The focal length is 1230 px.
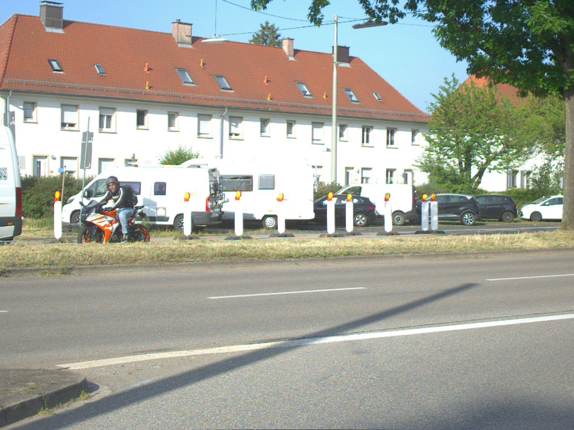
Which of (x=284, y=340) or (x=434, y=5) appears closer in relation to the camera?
(x=284, y=340)

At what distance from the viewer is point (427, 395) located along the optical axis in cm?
937

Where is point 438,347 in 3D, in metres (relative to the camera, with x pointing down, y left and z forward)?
(1.30, -1.50, 12.13)

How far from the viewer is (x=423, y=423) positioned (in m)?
8.36

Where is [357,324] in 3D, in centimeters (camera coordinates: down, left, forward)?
(123, -80, 1387)

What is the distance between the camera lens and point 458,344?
1262 centimetres

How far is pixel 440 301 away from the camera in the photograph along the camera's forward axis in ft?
55.1

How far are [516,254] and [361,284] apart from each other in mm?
8311

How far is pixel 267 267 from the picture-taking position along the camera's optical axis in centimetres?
2155

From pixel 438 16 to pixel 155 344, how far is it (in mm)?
20963

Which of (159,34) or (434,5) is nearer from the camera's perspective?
(434,5)

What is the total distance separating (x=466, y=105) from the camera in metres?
68.9

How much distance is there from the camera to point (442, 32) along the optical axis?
102 feet

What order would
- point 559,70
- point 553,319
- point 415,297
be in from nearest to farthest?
point 553,319 → point 415,297 → point 559,70

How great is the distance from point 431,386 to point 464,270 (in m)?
13.1

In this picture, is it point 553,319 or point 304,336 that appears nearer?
point 304,336

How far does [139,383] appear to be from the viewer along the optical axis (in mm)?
9469

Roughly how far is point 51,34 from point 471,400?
6363cm

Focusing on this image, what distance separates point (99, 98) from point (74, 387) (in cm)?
6078

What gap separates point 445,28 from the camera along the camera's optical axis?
101 feet

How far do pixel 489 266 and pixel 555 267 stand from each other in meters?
1.34

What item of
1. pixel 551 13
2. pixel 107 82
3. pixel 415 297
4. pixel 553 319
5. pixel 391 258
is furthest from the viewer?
pixel 107 82

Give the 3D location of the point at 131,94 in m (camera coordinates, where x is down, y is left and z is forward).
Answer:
(-6.81, 8.86, 69.96)
